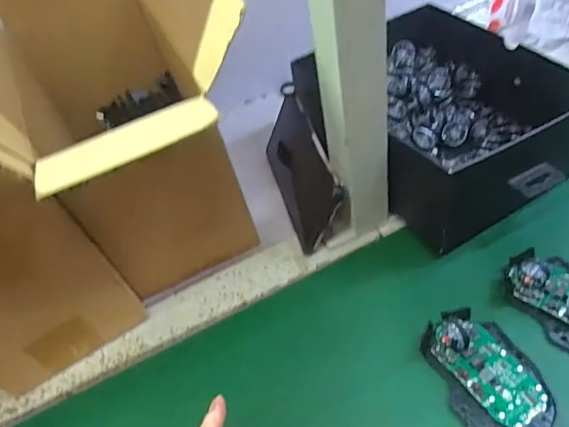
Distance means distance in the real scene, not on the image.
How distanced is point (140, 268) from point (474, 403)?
30.7cm

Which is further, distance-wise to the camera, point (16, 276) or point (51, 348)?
point (51, 348)

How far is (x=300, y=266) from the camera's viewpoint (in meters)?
0.472

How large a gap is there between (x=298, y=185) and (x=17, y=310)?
1.151 ft

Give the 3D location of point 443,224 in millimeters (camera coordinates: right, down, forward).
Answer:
(149, 12, 449)

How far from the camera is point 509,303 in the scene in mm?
400

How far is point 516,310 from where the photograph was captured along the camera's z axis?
39.5cm

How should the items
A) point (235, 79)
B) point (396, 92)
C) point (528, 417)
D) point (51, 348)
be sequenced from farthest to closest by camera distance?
point (235, 79) → point (396, 92) → point (51, 348) → point (528, 417)

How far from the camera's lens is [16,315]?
38.5 centimetres

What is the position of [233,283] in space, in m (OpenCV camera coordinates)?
(-0.047, 0.069, 0.471)

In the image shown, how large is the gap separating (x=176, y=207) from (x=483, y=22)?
19.89 inches

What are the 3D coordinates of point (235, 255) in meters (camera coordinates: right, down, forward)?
(-0.047, 0.044, 0.495)

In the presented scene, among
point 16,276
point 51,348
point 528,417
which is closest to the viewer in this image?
point 528,417

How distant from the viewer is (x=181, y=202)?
43.6 cm

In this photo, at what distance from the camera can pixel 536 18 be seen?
69.5 centimetres

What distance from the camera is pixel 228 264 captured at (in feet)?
1.604

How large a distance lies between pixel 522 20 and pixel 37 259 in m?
0.685

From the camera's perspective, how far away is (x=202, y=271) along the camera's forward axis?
485mm

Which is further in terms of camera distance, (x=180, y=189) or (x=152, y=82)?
(x=152, y=82)

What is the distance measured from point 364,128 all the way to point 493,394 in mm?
229

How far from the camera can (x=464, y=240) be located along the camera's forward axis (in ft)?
1.496

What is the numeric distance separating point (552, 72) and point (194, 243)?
1.280 feet

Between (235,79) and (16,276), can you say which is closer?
(16,276)
